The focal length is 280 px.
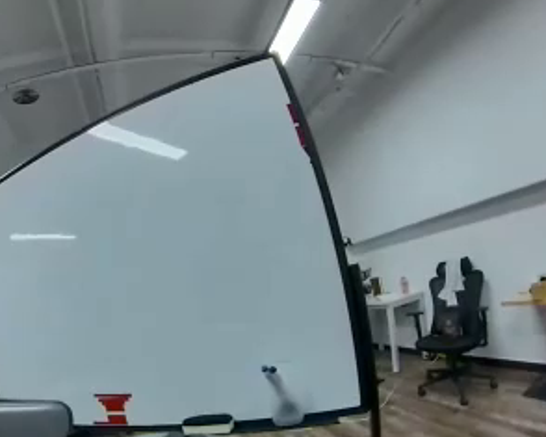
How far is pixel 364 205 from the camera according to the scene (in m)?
3.79

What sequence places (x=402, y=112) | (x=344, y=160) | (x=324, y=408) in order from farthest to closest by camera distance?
(x=344, y=160) > (x=402, y=112) > (x=324, y=408)

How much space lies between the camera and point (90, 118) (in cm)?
294.3

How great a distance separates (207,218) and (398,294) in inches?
126.88

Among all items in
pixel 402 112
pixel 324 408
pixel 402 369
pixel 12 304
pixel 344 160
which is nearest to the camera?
pixel 324 408

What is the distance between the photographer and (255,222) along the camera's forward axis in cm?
65.7

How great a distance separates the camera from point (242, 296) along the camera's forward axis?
61.8 cm

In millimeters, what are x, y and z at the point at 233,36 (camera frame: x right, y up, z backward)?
(-301, 1849, -2754)

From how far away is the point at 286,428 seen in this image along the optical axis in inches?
19.90

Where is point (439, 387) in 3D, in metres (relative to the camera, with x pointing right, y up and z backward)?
(1.557, -1.344, -2.140)

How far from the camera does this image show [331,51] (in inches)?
114.54

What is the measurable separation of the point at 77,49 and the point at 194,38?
1102 millimetres

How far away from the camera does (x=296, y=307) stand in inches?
24.02

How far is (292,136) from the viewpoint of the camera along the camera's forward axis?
704 millimetres

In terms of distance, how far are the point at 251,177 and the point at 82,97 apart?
308.8cm

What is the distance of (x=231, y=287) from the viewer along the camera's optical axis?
62.4 cm

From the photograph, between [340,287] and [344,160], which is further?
[344,160]

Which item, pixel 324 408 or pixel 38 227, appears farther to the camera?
pixel 38 227

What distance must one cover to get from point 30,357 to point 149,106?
86.4cm

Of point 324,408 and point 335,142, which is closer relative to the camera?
point 324,408

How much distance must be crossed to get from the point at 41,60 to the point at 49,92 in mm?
386

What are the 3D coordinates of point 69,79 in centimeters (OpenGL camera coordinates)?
(-194.3, 159.1, -240.0)

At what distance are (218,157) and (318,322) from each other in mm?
454
